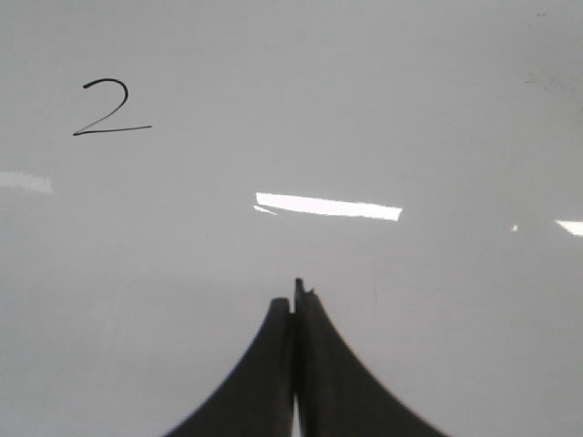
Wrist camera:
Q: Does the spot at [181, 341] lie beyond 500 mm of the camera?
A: no
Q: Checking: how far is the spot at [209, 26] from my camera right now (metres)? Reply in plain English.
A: The spot at [209, 26] has a depth from the camera of 0.378 m.
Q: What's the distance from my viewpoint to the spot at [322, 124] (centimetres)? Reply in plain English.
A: The camera is separated from the spot at [322, 124] by 37.0 cm.
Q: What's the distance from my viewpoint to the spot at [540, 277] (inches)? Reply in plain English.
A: The camera sees the spot at [540, 277] at a depth of 14.1 in.
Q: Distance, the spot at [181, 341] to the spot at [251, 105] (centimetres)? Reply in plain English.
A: In the real scene, the spot at [181, 341] and the spot at [251, 105] are separated by 19.9 cm, point to point.
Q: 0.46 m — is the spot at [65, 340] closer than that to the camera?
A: yes
